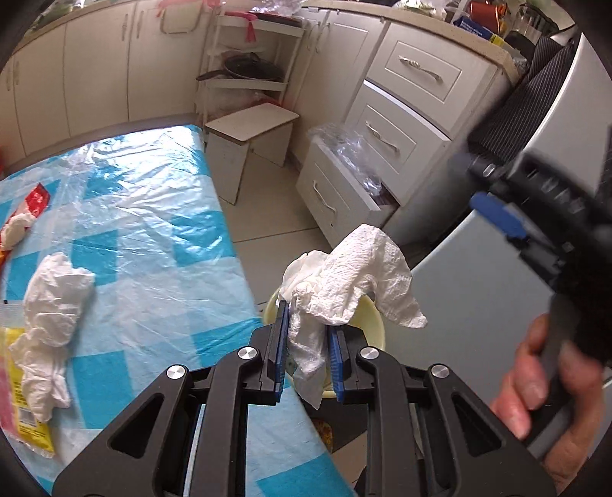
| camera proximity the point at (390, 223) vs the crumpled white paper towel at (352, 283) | the crumpled white paper towel at (352, 283) |
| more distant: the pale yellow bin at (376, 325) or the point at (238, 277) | the pale yellow bin at (376, 325) |
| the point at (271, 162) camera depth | 102.3 cm |
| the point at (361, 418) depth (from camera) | 49.3 cm |
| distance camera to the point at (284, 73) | 85.1 cm |
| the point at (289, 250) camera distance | 76.3 cm |
